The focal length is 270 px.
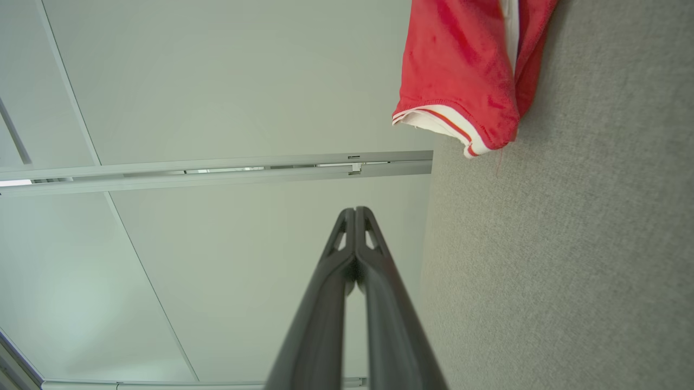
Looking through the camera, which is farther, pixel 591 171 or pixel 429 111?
pixel 429 111

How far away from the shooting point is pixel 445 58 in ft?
0.571

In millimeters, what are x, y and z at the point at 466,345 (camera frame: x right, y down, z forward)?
(123, 155, 265)

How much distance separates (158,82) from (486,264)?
634 mm

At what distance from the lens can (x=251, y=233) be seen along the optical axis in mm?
661

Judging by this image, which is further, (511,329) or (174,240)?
(174,240)

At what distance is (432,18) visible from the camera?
0.173 m

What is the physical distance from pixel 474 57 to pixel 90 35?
0.692 m

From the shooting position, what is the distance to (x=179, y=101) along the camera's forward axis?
53.2 cm

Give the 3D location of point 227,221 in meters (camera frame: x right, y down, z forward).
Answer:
(-0.283, 0.071, 0.641)

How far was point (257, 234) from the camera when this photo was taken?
663 millimetres

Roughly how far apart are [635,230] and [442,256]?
21.4 cm

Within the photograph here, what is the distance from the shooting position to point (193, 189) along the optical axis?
609 millimetres

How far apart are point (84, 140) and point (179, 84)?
0.863ft

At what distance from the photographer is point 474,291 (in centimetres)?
24.1

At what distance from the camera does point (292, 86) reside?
53.5 centimetres

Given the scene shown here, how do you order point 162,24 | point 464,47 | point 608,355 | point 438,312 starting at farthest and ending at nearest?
1. point 162,24
2. point 438,312
3. point 464,47
4. point 608,355

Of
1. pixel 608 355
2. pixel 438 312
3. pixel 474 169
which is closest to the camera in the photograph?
pixel 608 355

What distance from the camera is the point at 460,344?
0.921ft

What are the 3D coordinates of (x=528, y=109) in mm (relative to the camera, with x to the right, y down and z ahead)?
(110, -50, 157)

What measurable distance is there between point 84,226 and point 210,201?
0.336m

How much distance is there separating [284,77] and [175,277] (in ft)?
1.931

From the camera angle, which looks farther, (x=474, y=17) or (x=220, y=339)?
(x=220, y=339)
